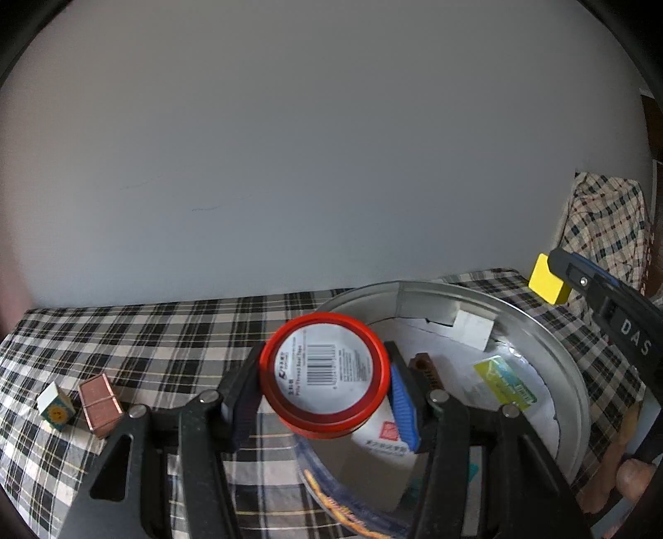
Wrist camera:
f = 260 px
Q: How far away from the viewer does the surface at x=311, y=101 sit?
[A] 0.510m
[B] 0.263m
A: [B]
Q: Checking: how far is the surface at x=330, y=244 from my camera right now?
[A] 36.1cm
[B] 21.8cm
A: [A]
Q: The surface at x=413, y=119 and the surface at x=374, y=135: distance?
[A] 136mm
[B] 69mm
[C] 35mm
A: [B]
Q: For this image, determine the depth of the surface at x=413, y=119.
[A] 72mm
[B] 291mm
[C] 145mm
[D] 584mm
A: [B]
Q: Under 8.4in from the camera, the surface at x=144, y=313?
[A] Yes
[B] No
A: [B]
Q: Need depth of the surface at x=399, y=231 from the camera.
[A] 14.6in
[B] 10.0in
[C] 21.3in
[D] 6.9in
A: [A]
